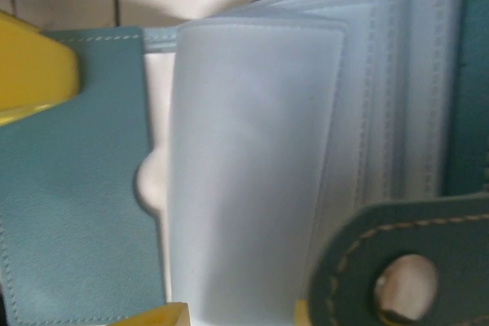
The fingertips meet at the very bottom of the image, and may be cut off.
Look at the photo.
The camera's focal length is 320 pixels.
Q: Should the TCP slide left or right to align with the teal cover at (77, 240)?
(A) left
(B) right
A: (A)
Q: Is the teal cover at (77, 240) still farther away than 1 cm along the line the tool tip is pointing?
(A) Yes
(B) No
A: (A)
